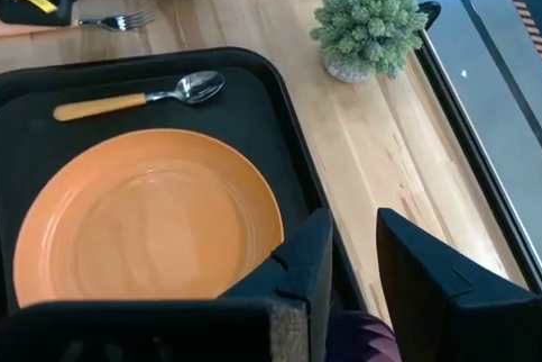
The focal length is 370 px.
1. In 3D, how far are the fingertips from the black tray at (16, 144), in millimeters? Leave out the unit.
450
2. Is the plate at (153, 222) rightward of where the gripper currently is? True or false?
False
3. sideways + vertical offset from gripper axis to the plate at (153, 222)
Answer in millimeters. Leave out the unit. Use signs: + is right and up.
[-199, -148]
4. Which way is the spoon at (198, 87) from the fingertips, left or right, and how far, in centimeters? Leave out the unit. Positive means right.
-17.5
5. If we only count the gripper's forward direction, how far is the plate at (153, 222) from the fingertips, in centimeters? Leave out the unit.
25.4
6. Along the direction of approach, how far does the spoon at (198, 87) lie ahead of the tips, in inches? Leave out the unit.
15.0
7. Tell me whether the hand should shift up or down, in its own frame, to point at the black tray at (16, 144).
down
